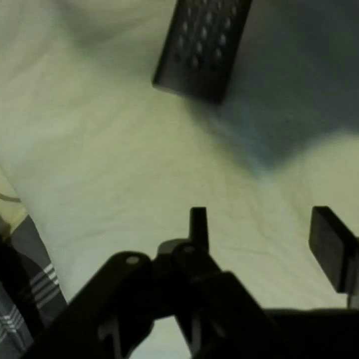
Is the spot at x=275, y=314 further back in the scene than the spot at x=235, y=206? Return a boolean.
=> False
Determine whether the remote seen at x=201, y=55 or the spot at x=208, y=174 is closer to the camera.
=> remote seen at x=201, y=55
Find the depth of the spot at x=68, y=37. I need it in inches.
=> 10.5
